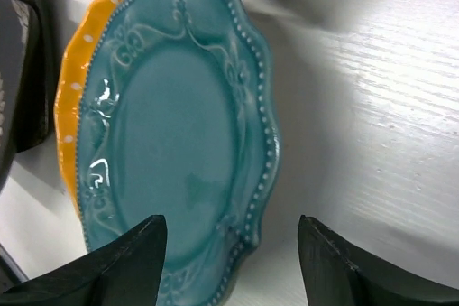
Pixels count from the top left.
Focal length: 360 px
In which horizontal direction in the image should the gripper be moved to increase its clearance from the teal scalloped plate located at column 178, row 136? right
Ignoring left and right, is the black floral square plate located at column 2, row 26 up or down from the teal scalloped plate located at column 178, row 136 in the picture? up
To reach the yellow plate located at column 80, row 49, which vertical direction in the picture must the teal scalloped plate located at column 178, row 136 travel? up
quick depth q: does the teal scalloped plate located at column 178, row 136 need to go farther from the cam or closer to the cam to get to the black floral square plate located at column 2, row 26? farther
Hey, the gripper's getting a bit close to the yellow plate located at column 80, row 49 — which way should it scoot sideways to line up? left
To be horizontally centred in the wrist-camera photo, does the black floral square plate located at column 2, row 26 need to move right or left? right
